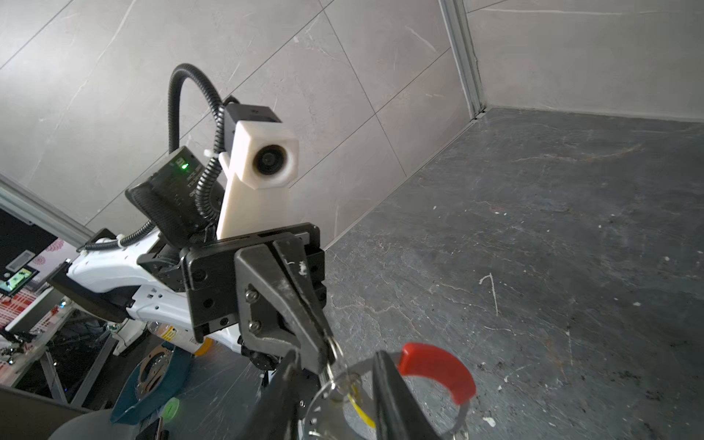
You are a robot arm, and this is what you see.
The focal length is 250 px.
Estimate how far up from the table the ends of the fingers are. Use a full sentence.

The fingertips are 32.6cm off the table.

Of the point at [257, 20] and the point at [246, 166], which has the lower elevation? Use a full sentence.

Of the point at [257, 20] and the point at [246, 166], the point at [246, 166] is lower.

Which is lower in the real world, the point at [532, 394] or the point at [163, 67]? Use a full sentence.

The one that's lower is the point at [532, 394].

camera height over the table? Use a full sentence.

The camera is 40.7cm above the table.

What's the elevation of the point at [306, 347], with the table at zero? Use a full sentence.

The point at [306, 347] is 31.1cm above the table.

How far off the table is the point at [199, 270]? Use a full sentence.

Relative to the table, the height of the point at [199, 270] is 35.6cm.

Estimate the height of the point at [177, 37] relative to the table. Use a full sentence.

The point at [177, 37] is 55.2cm above the table.

